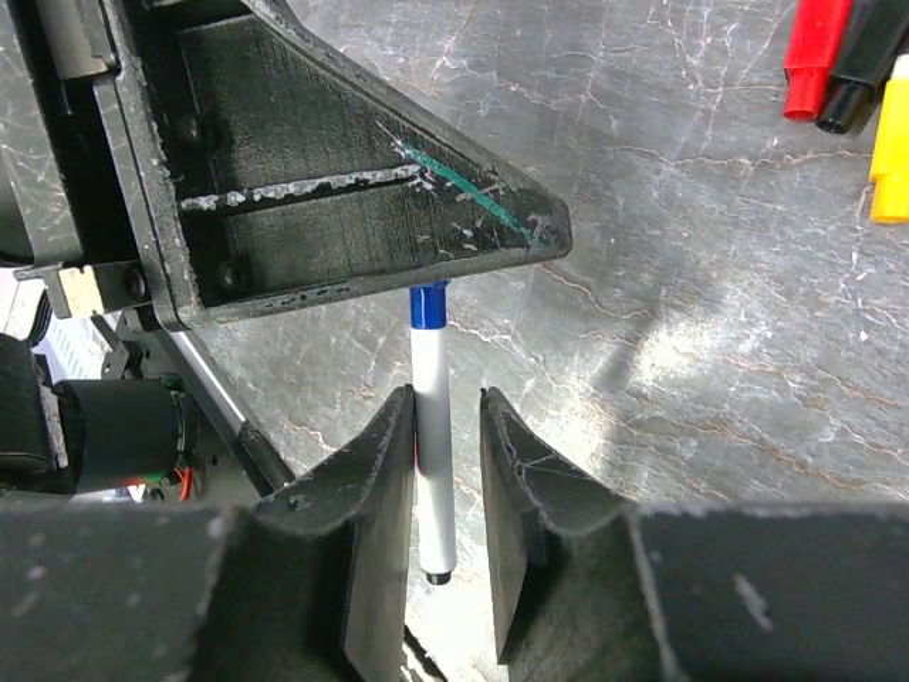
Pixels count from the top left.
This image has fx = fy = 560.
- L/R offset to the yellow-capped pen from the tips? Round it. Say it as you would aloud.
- Right by four inches
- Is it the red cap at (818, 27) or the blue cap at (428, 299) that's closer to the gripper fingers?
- The blue cap
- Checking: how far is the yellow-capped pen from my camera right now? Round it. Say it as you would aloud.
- Five inches
